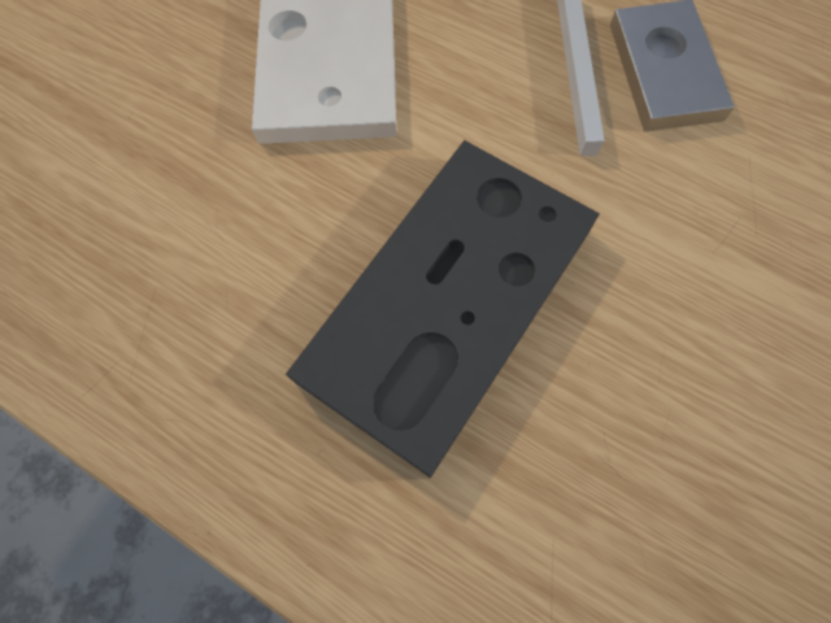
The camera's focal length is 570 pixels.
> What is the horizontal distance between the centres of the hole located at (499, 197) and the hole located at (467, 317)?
7cm
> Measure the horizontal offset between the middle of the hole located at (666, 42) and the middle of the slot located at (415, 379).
24cm
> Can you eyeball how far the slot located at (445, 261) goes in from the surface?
1cm
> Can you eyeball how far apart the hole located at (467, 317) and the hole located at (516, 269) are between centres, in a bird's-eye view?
3cm
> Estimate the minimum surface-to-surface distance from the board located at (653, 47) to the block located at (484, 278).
7cm
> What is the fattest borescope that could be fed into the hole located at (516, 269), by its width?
2cm
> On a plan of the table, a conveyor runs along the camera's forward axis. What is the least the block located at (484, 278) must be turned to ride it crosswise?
56°
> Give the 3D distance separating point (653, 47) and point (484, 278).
18cm
